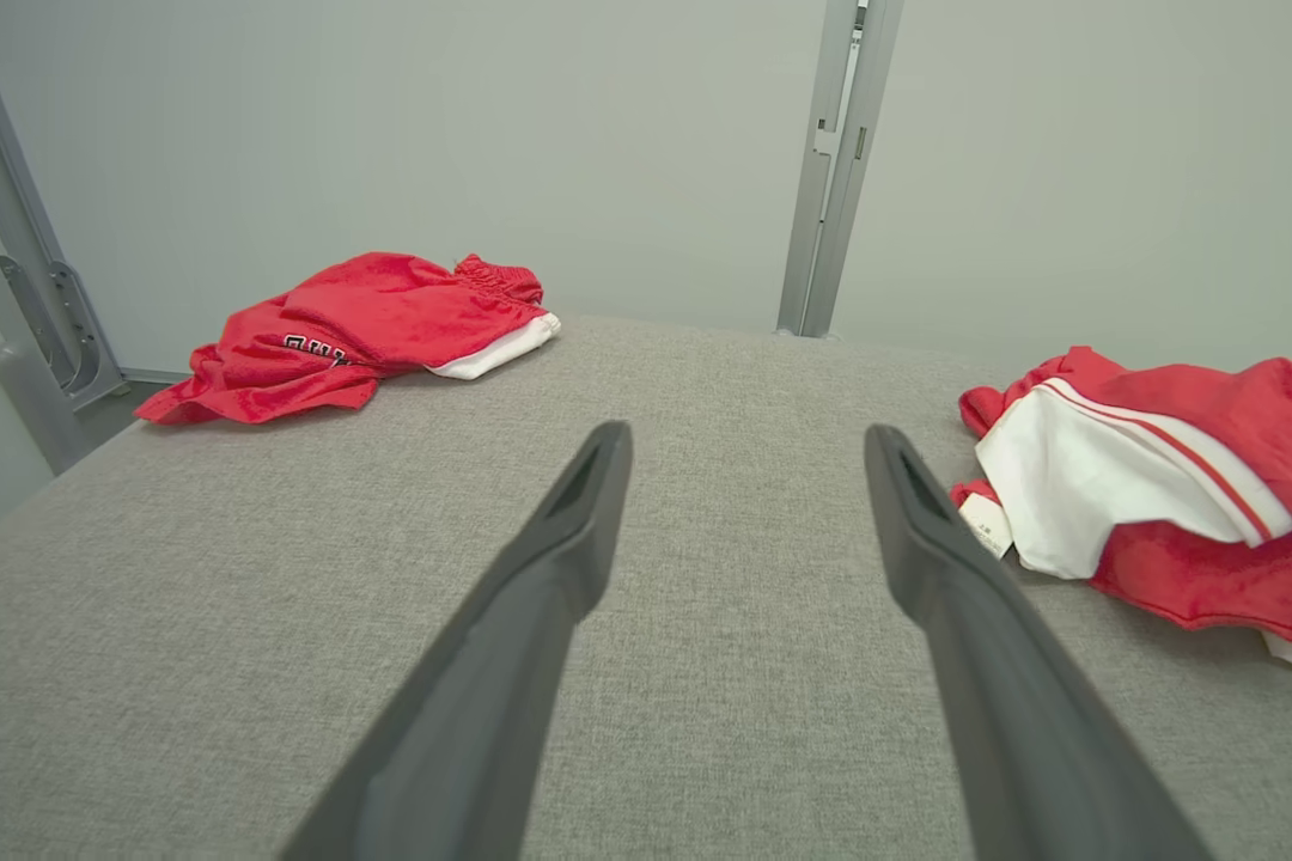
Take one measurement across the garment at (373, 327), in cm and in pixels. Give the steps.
Actual span ≈ 23.4 cm
Edges: (194, 374), (539, 285)
Span in the image = √((539 − 194)² + (374 − 285)²) = 356 px
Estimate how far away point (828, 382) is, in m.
0.39
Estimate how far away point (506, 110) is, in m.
0.66
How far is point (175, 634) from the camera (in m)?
0.20
